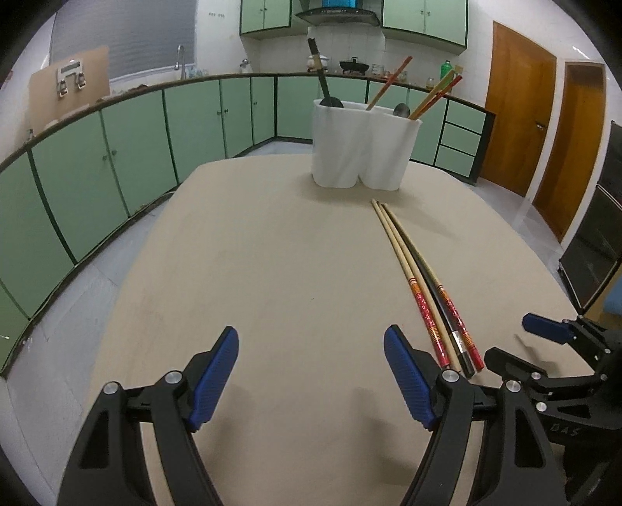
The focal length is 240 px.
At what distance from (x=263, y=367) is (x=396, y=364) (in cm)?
9.0

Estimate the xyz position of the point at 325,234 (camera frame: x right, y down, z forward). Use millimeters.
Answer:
(16, -32, 254)

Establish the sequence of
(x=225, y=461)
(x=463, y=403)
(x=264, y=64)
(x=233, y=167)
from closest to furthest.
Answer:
(x=463, y=403), (x=225, y=461), (x=233, y=167), (x=264, y=64)

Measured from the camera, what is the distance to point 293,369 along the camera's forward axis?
0.148 m

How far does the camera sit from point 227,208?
0.289 m

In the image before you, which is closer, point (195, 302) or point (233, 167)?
point (195, 302)

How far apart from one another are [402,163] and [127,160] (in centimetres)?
138.9

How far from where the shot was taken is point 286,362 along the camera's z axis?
5.97 inches

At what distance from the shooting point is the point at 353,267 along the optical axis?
8.70 inches

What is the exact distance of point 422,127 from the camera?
1.717 metres

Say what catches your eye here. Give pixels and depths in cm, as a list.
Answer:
- beige table (271, 252): 23.0 cm
- black ladle (322, 77): 20.6 cm
- white two-cup utensil holder (364, 146): 29.3 cm

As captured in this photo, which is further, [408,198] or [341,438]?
[408,198]

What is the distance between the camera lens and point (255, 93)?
1725mm

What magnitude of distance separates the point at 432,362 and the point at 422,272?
5.89 inches

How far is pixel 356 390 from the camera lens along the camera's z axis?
0.138m

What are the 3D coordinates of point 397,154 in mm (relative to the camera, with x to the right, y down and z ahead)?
(124, -159, 302)

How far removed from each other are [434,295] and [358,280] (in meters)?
0.073

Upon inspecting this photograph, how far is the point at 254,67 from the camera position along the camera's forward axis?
209.3 cm
